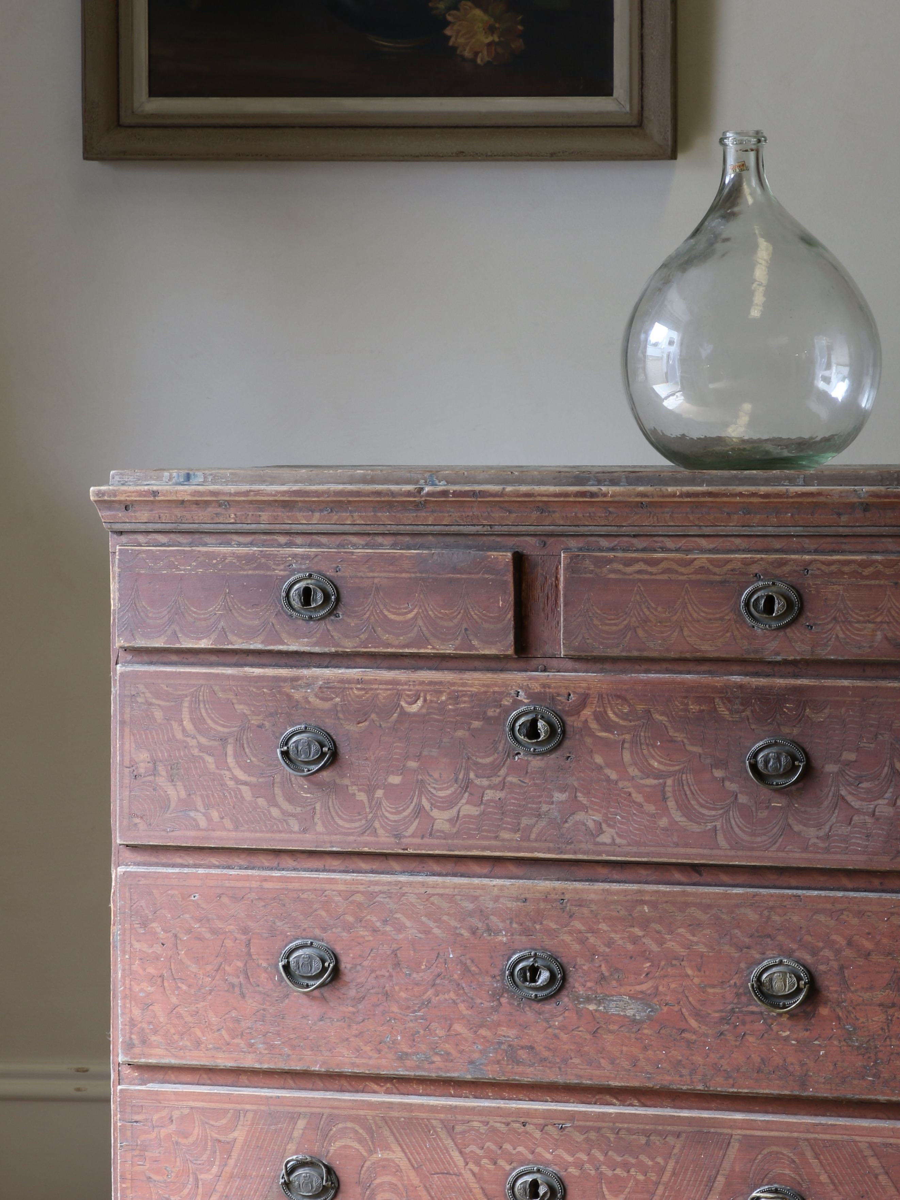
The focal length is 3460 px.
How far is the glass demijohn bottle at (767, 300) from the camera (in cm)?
404.2
